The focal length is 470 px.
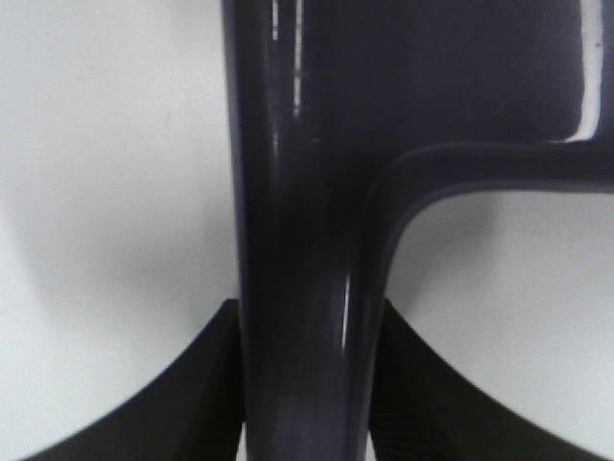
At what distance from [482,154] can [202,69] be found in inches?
2.78

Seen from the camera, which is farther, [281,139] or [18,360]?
[18,360]

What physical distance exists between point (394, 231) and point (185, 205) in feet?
0.184

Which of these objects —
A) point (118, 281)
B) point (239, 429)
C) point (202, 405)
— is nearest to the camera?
point (202, 405)

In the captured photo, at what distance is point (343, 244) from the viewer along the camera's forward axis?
0.127 m

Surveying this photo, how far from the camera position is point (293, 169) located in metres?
0.120

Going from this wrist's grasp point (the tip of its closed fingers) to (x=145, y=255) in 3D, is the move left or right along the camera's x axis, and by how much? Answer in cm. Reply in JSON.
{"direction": "left", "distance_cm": 4.4}

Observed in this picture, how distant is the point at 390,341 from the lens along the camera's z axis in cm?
9.5

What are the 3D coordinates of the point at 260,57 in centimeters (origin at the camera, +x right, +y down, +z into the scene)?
(-1.0, -3.6, 11.1)

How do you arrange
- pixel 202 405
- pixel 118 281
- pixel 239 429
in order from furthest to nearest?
pixel 118 281 → pixel 239 429 → pixel 202 405

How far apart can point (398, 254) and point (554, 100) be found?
53 millimetres

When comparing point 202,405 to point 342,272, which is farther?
point 342,272

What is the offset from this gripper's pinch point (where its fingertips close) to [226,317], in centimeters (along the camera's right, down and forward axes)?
(-1.7, -0.8, -1.6)

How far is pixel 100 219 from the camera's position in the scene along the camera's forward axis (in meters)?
0.127

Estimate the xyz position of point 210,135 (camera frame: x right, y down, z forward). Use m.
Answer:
(-0.023, -0.018, 0.116)

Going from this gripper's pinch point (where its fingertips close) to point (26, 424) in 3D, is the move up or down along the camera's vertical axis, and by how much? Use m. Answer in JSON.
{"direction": "down", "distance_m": 0.042}

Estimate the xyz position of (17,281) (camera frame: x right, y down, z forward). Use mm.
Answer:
(-83, 21, 138)

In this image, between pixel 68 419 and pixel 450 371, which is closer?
pixel 450 371

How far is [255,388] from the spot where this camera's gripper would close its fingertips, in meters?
0.029

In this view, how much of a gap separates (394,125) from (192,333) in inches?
3.31

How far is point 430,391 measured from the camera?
78 mm

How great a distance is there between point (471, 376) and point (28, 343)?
0.445 feet

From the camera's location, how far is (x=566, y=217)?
0.392 feet

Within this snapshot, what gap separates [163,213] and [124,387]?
0.216 feet

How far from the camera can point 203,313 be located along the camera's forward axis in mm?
138

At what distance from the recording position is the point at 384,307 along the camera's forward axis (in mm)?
112

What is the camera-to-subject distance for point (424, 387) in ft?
0.260
